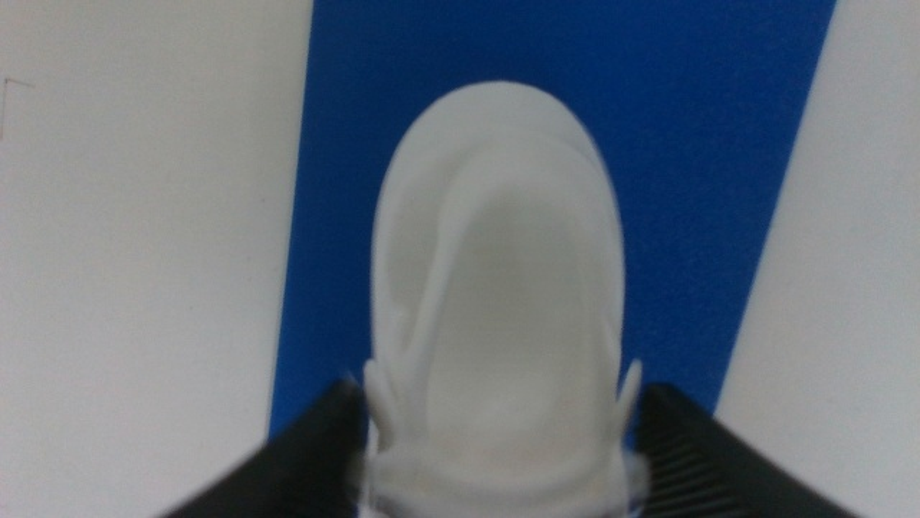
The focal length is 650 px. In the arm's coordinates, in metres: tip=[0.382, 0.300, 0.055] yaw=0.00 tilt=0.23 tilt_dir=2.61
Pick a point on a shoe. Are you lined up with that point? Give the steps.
Shoe: pixel (496, 274)
Going straight down, the gripper lands at: (508, 390)
Gap right in the image: about -0.005 m
Gap up in the image: about 0.022 m
Image right, in the arm's axes = (cos(yaw), sin(yaw)) = (cos(0.00), sin(0.00)) = (1.000, 0.000)
Image up, in the arm's axes = (-sin(yaw), cos(yaw)) = (0.000, 1.000)
Move = gap right * image right + gap up * image up = -0.005 * (1.000, 0.000) + 0.022 * (0.000, 1.000) = (-0.005, 0.022) m
Goal = tip + move = (0.382, 0.300) + (-0.005, 0.022) = (0.377, 0.322) m
Distance to move = sqrt((-0.005)^2 + 0.022^2) = 0.023 m
Lined up (within 0.02 m)? 0.023 >= 0.02, so no
